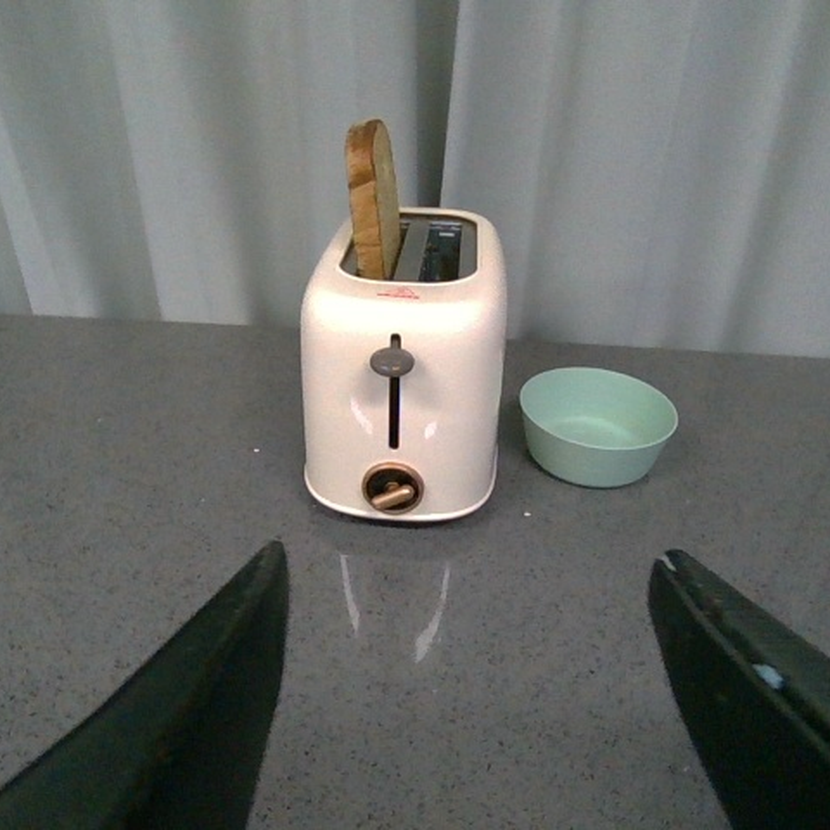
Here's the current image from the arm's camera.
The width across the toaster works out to 0.120 m.
